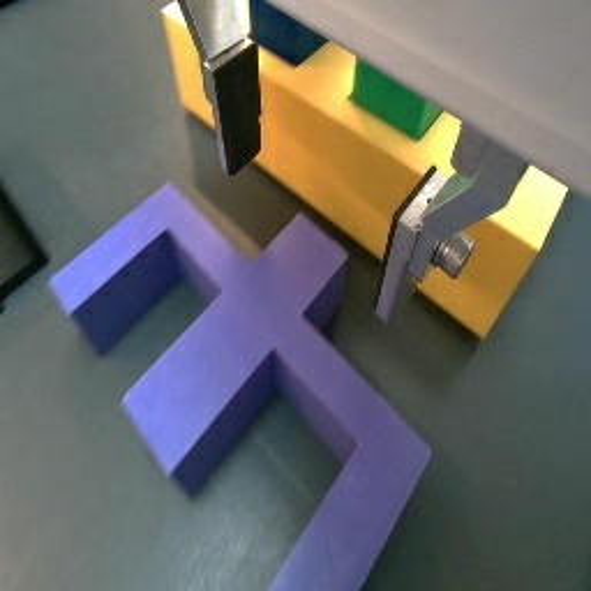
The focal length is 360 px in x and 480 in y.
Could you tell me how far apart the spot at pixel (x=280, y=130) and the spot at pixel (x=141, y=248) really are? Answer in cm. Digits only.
9.0
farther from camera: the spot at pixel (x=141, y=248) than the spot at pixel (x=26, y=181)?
No
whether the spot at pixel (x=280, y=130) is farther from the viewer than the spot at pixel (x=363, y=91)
Yes
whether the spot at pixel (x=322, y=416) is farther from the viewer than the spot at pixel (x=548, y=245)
No
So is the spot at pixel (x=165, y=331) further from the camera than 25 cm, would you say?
No
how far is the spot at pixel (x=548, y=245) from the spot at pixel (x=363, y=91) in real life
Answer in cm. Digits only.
13.0
